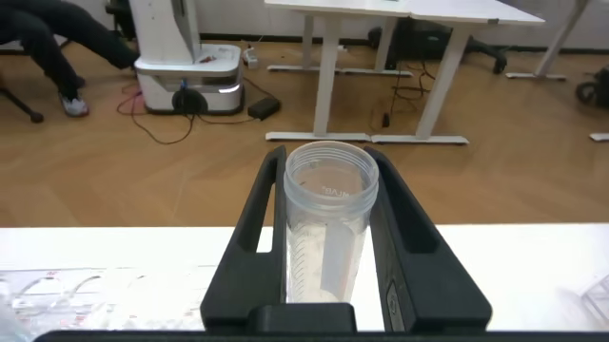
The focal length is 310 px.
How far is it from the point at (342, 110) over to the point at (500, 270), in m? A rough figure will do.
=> Approximately 1.8 m.
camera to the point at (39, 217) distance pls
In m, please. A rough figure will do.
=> Approximately 1.2 m.
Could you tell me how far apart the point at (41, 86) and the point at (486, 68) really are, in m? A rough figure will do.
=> Approximately 3.5 m.
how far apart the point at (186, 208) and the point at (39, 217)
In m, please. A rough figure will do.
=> Approximately 0.6 m.
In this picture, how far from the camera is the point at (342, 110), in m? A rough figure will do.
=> Approximately 2.0 m.
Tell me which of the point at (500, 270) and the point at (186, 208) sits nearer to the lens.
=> The point at (500, 270).
